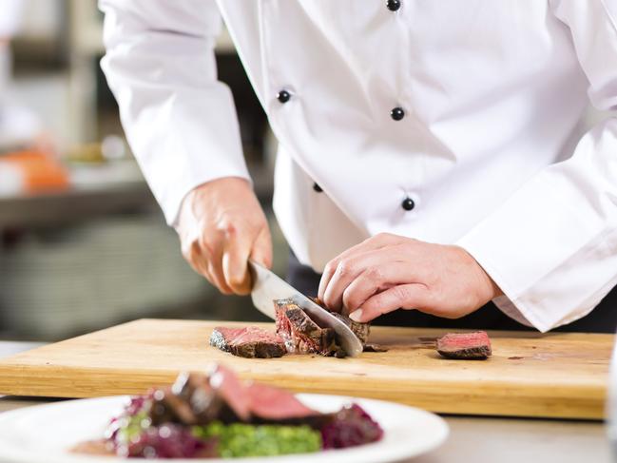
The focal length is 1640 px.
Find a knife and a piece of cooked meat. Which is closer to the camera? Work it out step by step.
Knife: at (287, 291), depth ≈ 135.3 cm
Piece of cooked meat: at (228, 401), depth ≈ 95.0 cm
Comparison: 95.0 < 135.3
Closer to the camera: piece of cooked meat
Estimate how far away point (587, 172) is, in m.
1.30
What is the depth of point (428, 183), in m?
1.40
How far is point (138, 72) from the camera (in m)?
1.61
